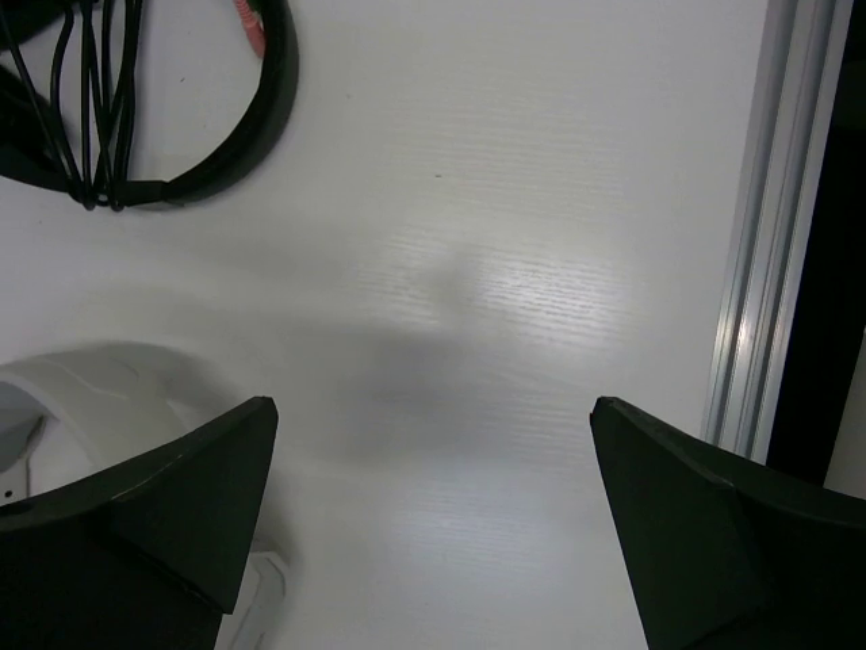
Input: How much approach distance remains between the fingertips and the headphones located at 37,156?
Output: Looks like 163 mm.
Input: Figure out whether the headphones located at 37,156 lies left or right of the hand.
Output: The answer is left.
